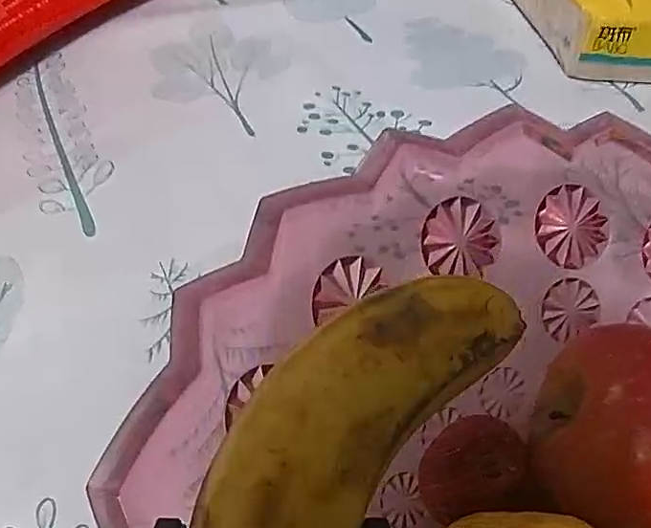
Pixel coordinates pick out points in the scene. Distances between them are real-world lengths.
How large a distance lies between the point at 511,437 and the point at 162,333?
0.444 ft

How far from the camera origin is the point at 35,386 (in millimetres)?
210

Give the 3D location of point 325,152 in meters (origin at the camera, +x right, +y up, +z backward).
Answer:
(0.001, 0.053, -0.275)

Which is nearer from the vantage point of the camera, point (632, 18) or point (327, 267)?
point (327, 267)

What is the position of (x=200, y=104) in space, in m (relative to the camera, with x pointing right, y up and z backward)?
(-0.064, 0.087, -0.301)

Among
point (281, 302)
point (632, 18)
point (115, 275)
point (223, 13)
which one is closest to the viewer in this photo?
point (281, 302)

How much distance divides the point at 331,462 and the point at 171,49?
0.998 ft

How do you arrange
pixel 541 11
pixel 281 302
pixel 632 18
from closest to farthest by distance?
pixel 281 302 → pixel 632 18 → pixel 541 11

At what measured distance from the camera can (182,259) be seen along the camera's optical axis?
0.794 ft

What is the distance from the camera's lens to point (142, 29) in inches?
13.99

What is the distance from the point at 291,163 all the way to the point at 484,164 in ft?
0.356

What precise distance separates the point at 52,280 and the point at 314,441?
0.182 m

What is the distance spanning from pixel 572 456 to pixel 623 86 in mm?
263

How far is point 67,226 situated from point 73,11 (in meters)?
0.170

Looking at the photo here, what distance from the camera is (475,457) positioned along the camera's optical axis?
0.159 metres

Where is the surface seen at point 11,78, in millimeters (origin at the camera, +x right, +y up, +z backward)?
(-201, 134, -340)

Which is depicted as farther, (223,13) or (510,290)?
(223,13)

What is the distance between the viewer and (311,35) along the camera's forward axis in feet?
1.102

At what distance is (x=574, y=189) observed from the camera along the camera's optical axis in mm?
192

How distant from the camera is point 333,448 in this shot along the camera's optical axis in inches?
4.08

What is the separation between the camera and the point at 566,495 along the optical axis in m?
0.135

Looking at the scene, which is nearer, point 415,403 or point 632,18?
point 415,403

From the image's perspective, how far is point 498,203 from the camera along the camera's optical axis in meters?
0.191
